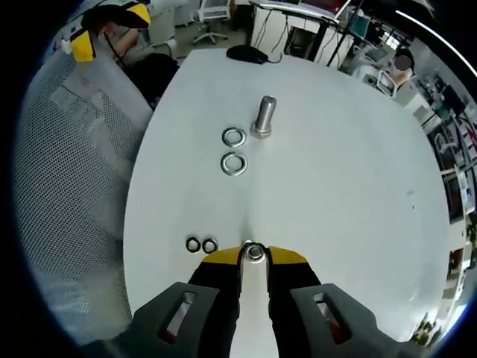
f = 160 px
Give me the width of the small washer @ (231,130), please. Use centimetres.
3.5 cm
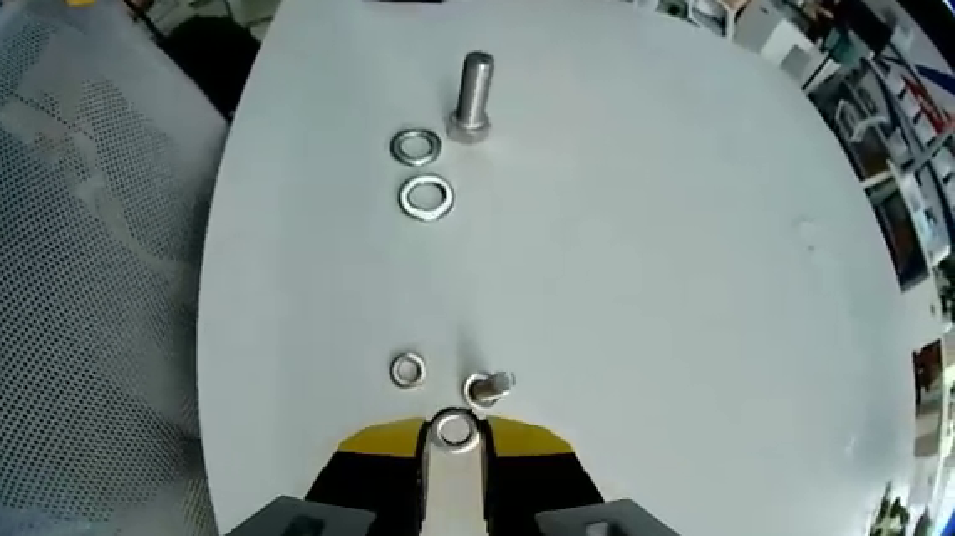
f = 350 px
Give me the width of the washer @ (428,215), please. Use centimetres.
3.4 cm
